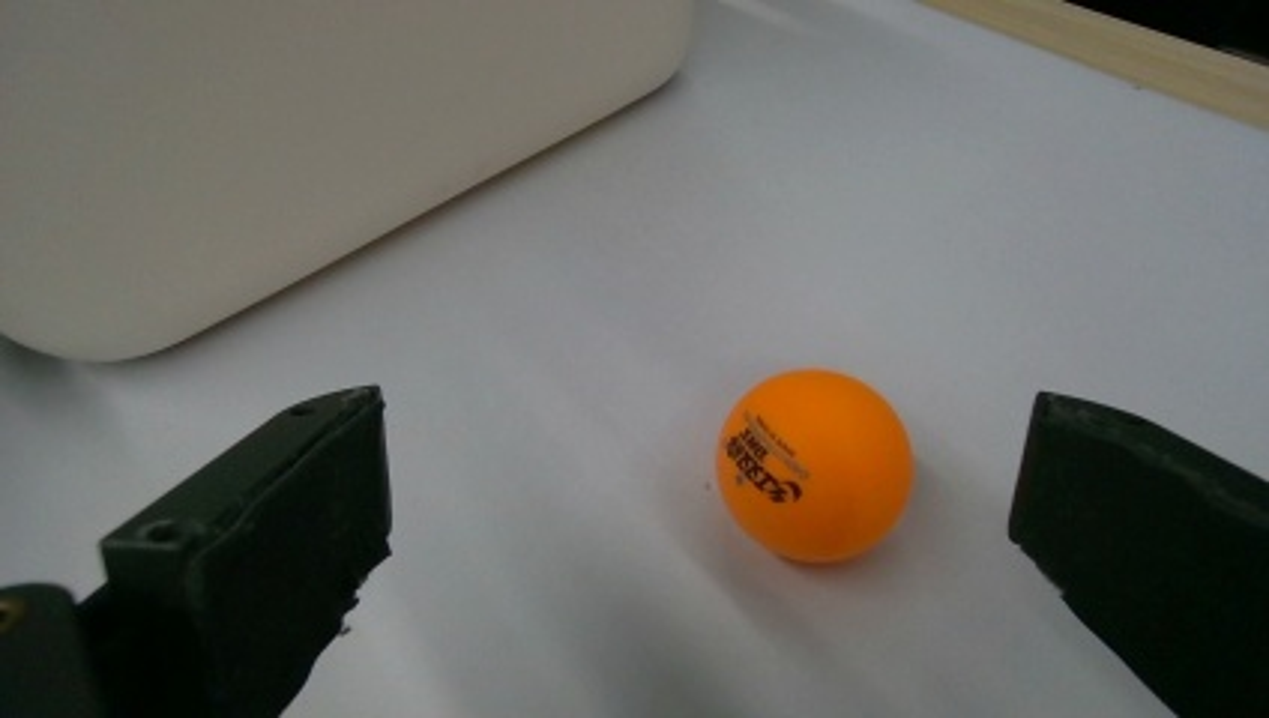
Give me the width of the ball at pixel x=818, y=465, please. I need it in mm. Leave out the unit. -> 38
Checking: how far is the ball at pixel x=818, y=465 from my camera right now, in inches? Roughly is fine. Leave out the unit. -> 5
